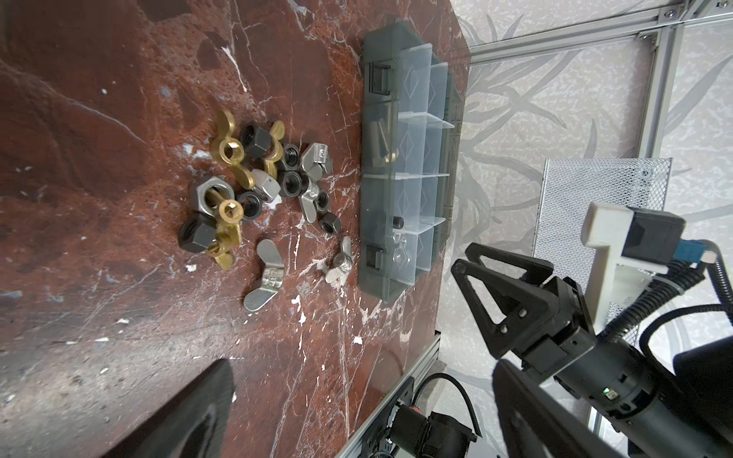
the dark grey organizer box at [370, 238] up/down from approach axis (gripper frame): 6.9 centimeters down
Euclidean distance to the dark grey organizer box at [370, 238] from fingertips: 23.2 centimeters
